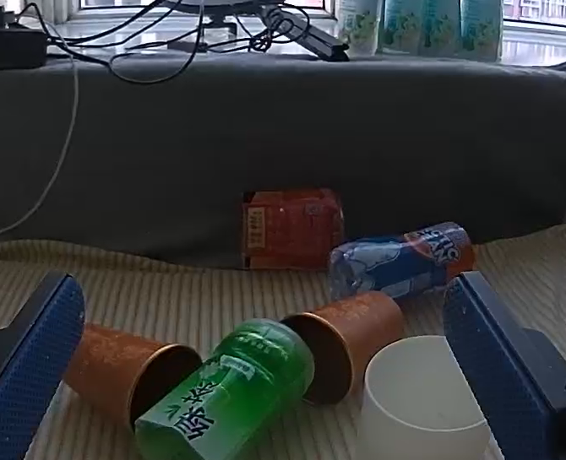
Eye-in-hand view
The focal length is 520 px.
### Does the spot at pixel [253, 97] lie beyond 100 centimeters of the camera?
no

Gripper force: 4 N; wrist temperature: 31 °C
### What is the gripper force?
4 N

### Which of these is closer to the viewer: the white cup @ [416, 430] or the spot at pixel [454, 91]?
white cup @ [416, 430]

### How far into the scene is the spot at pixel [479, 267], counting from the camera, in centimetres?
50.7

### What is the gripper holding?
nothing

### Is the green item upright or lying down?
lying down

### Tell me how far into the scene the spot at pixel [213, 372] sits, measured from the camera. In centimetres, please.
29.8

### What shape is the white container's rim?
round

